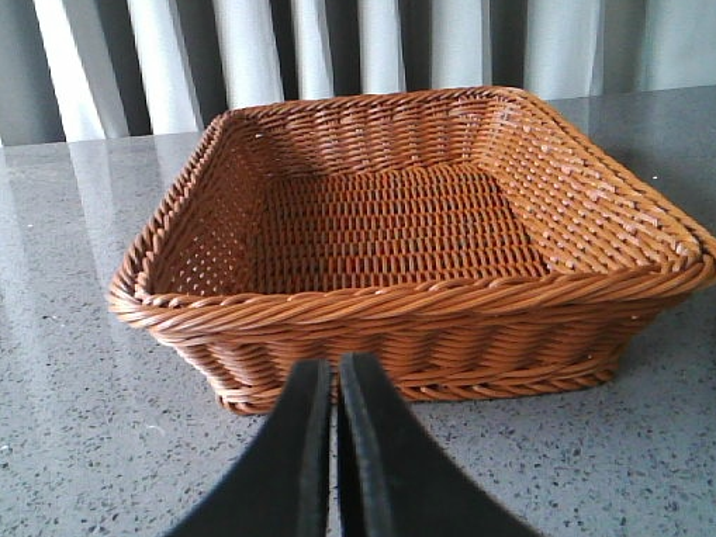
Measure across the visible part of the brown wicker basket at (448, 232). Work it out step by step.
Actual size ≈ 24.8 cm
Opposite edges: (122, 265), (701, 228)
Size in pixels = √((701 - 122)² + (265 - 228)²) = 580 px
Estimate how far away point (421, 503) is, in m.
0.07
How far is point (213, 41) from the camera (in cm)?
77.1
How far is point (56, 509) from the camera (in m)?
0.27
